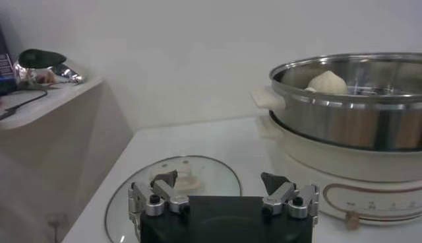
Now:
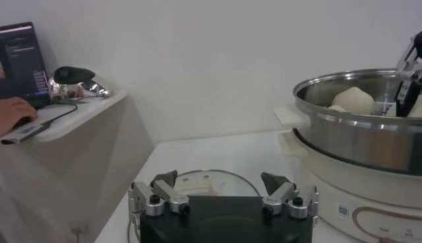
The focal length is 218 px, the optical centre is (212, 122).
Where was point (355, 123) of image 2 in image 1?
[328, 103]
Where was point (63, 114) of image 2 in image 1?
[31, 100]
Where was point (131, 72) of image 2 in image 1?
[106, 57]
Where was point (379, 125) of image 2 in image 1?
[349, 104]
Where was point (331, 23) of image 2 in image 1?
[308, 9]
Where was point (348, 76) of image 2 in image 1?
[322, 61]
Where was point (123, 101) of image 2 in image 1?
[99, 87]
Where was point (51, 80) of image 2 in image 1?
[16, 64]
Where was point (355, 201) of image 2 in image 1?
[325, 178]
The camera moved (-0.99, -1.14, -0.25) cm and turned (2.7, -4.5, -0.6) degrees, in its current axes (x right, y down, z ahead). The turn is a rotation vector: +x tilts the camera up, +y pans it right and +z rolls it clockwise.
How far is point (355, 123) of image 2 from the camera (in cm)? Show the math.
Match in image 1: (328, 103)
Lens distortion: small
With the camera's turn undone = (328, 103) rotated by (-2.7, 4.5, 0.6) degrees = (351, 114)
Shift in y = 114 − 123 = -9 px, too small to triangulate
Estimated depth ≈ 27.2 cm
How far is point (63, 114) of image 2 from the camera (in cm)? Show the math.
Match in image 1: (31, 100)
Lens distortion: small
With the camera's turn undone = (31, 100) rotated by (-2.7, 4.5, 0.6) degrees = (59, 110)
Shift in x = 59 − 63 = -4 px, too small to triangulate
Estimated depth ≈ 55.2 cm
